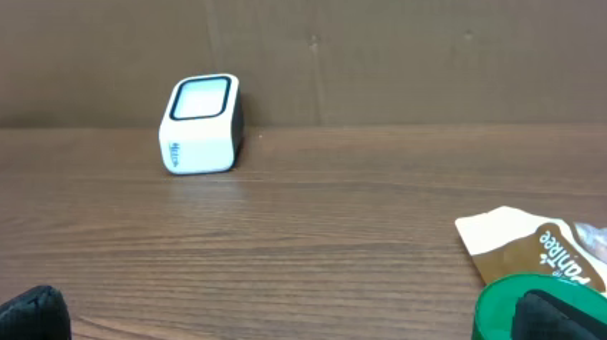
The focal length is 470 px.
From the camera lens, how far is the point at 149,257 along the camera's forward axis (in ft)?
1.411

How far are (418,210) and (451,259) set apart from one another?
0.072m

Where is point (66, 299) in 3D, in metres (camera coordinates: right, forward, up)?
(-0.200, 0.392, -0.109)

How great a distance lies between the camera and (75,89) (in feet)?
2.468

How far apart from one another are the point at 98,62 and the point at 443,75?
518 mm

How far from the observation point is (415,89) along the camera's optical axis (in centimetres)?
59.2

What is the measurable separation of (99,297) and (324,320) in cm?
19.1

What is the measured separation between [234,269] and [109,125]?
0.479 metres

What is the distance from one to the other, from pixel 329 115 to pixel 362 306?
0.343 m

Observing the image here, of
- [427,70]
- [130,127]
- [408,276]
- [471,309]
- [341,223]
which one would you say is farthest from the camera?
[130,127]

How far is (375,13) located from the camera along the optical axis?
1.835 feet

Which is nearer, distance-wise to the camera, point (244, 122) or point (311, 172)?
point (311, 172)

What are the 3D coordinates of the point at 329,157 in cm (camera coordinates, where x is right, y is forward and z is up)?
(3.2, 56.0, 1.5)

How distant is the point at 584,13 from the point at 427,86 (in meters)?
0.186

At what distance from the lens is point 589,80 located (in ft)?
1.751

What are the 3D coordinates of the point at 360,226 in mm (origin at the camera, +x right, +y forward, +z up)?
(52, 434, -51)

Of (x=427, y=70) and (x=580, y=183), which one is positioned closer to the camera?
(x=580, y=183)

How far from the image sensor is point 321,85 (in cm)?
62.4

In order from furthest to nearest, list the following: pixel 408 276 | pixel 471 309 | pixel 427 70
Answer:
pixel 427 70, pixel 408 276, pixel 471 309

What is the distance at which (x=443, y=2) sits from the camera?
0.533m

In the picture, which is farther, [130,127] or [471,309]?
[130,127]

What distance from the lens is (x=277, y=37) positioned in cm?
60.8

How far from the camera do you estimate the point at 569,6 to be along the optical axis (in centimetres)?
50.2
